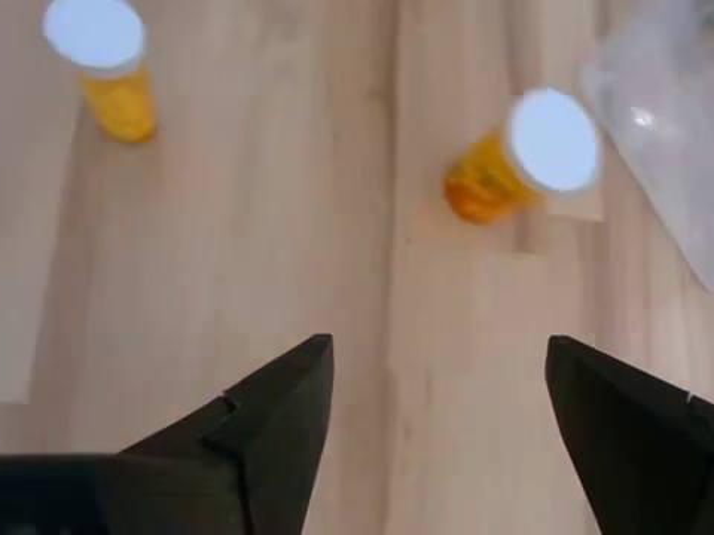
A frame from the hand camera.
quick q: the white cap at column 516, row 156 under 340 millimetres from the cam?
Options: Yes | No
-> Yes
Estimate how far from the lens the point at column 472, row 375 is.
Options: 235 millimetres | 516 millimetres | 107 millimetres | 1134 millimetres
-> 235 millimetres
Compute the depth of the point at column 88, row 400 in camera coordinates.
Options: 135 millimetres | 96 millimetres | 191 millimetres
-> 191 millimetres
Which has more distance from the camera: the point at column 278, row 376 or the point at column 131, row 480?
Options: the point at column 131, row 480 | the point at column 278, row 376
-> the point at column 278, row 376
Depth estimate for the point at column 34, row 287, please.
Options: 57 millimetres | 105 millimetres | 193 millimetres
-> 193 millimetres
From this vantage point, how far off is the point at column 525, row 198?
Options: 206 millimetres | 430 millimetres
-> 206 millimetres
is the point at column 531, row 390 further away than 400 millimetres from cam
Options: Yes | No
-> No
